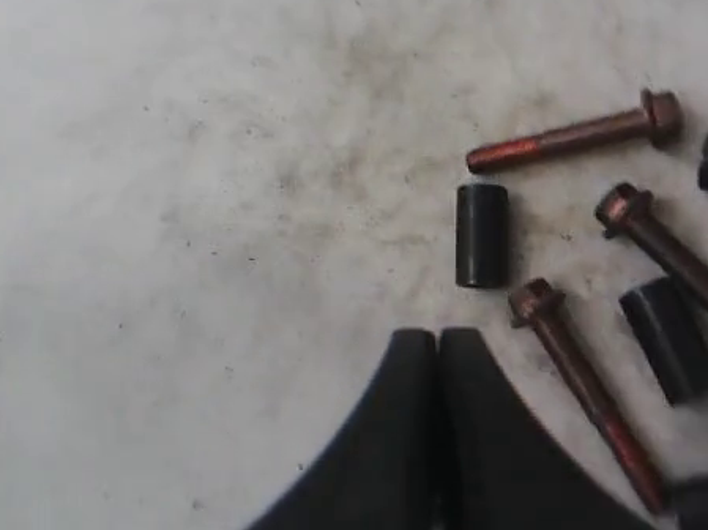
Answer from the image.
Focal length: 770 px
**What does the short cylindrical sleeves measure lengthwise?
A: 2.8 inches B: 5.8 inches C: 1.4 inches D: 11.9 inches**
C

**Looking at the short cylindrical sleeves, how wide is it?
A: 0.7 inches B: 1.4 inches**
A

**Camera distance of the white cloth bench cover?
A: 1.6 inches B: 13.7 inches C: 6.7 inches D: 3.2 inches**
B

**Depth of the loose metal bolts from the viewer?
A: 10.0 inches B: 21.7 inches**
A

